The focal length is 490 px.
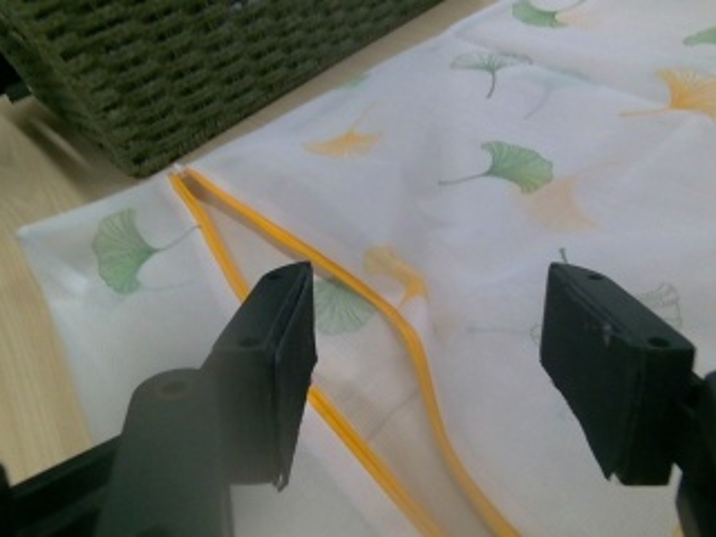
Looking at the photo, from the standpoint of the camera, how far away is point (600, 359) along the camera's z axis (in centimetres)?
7.6

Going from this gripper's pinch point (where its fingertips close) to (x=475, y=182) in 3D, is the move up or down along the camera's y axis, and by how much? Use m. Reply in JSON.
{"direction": "up", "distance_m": 0.052}

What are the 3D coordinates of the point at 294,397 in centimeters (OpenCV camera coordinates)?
(-1.0, 2.2, 8.2)

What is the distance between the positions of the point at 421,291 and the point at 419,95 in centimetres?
17.0

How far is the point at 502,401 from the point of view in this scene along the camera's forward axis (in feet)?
0.57

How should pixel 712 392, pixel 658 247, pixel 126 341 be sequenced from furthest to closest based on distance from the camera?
1. pixel 126 341
2. pixel 658 247
3. pixel 712 392

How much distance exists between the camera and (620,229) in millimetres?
216

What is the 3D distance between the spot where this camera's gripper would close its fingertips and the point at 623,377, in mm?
49

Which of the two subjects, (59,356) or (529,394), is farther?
(59,356)

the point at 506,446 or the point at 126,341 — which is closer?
the point at 506,446

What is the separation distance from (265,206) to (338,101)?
0.359 feet

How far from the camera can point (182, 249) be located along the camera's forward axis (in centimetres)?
27.0

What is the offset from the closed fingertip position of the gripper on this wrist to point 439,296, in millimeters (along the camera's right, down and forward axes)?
(20, 6, 99)

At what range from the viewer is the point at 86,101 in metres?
0.30

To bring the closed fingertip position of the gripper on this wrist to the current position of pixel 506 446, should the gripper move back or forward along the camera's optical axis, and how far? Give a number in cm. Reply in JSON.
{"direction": "forward", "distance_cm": 5.0}

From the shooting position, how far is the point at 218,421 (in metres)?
0.06

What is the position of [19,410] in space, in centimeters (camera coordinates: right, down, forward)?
(-15.0, 6.3, 22.3)

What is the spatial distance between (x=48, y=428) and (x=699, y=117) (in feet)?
1.17

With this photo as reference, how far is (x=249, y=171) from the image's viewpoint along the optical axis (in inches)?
11.54

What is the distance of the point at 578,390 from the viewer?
0.08 meters

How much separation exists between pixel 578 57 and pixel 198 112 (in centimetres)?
26.3

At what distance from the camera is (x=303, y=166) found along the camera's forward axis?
0.936 feet

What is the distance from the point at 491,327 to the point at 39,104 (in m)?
0.49

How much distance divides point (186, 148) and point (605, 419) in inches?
13.01

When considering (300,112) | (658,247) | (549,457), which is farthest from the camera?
(300,112)

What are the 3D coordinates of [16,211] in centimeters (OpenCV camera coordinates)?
(-23.4, -3.9, 34.7)

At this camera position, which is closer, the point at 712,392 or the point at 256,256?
the point at 712,392
